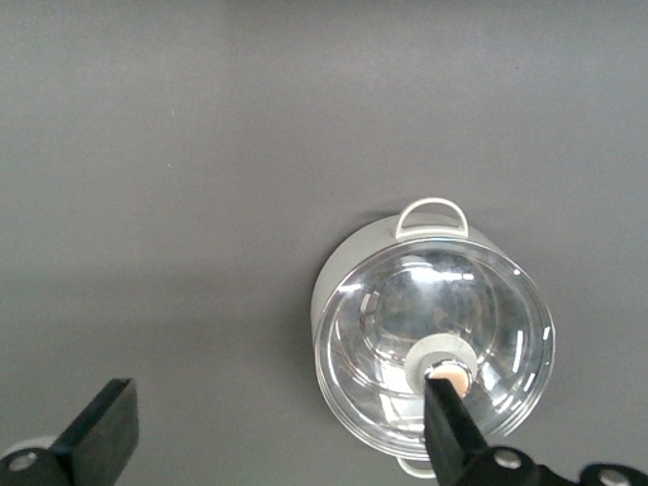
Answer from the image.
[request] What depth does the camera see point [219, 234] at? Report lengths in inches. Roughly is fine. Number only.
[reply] 24
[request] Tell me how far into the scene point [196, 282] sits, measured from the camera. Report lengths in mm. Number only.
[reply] 613
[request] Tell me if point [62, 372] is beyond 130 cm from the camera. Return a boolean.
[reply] False
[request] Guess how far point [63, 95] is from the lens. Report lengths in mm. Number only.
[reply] 554
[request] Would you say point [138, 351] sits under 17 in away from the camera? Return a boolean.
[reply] False
